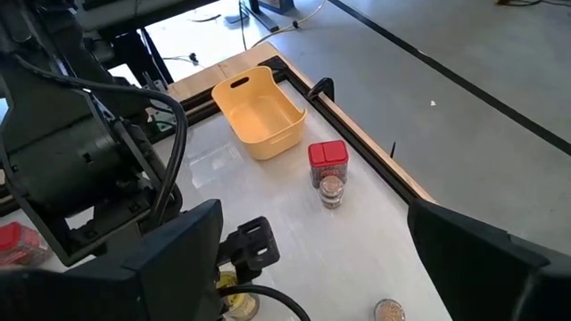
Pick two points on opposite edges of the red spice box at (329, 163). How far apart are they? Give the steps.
Actual span ≈ 6.3 cm
Edge pixels: (310, 166), (347, 161)
Apparent span = √((347 − 310)² + (166 − 161)²) = 37 px
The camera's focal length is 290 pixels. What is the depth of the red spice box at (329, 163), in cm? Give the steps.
Depth = focal length × actual span ÷ apparent span = 290 × 6.3 ÷ 37 = 49.4 cm
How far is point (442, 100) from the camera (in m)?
1.796
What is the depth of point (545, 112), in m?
1.649
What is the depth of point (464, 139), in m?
1.610
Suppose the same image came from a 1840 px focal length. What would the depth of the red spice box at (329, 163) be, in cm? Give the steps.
Depth = focal length × actual span ÷ apparent span = 1840 × 6.3 ÷ 37 = 313.3 cm
